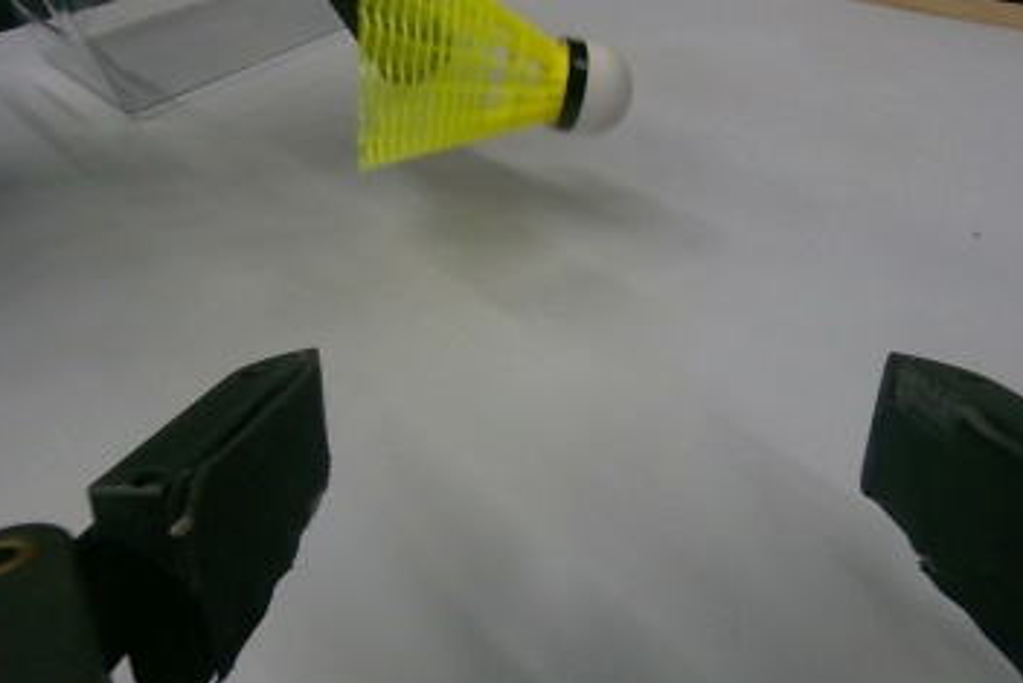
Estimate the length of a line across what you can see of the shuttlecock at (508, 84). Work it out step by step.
Real size ≈ 7.8 cm
Endpoints: (361, 84), (629, 84)
Apparent size = 629 − 361 = 268 px
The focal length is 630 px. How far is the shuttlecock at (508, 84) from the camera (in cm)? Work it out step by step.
Distance from the camera = focal length × real size / apparent size = 630 × 7.8 / 268 = 18.3 cm
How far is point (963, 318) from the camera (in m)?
0.191
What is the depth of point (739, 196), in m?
0.245
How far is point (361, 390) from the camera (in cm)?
19.4
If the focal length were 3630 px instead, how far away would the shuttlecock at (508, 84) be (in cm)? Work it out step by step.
Distance from the camera = focal length × real size / apparent size = 3630 × 7.8 / 268 = 105.6 cm
